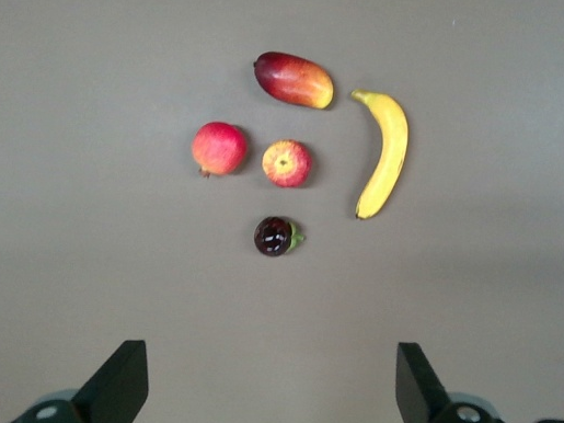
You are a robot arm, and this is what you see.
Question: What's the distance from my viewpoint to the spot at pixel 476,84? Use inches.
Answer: Looks like 23.5 inches.

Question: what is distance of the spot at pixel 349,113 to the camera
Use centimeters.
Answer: It's 63.8 centimeters away.

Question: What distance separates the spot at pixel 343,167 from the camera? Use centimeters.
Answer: 65.2 centimeters, roughly.

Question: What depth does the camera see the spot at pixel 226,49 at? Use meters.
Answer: I'd say 0.660 meters.

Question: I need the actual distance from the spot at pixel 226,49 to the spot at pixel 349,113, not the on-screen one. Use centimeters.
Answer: Around 21.8 centimeters.

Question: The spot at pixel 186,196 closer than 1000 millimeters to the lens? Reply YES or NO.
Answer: YES

